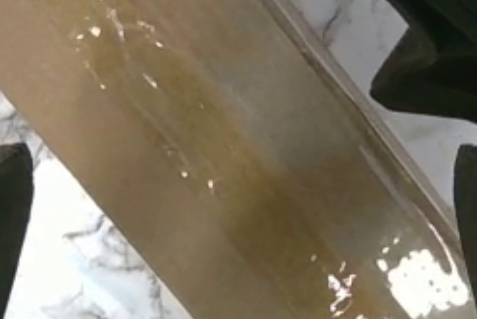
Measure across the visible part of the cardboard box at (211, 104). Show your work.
Real span ~ 6.3 cm
Endpoints: (97, 200), (306, 26)
Apparent span = sqrt((306 - 97)**2 + (200 - 26)**2) = 272 px
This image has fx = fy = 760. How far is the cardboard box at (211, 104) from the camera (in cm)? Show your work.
Depth = focal length * real span / apparent span = 760 * 6.3 / 272 = 17.6 cm
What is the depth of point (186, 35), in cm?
16.9
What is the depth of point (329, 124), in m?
0.17
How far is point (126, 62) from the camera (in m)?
0.17
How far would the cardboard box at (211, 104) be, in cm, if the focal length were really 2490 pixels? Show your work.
Depth = focal length * real span / apparent span = 2490 * 6.3 / 272 = 57.7 cm
